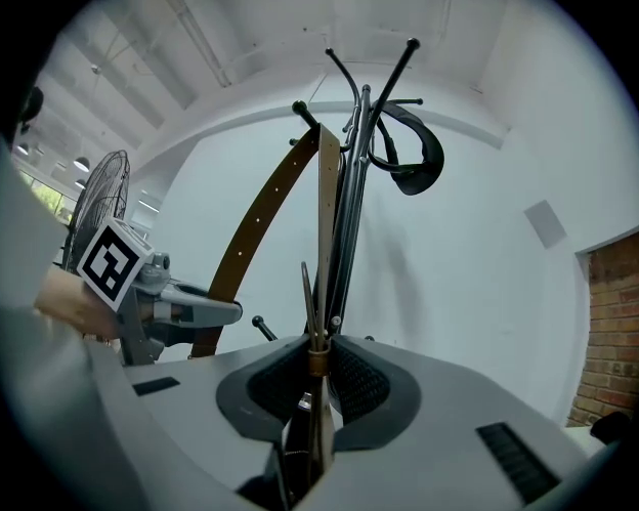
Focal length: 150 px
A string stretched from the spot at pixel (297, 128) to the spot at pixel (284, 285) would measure 86.7 centimetres.
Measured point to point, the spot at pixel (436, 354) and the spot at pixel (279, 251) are 62.7 centimetres apart.
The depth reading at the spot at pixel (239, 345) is 47.2 centimetres.
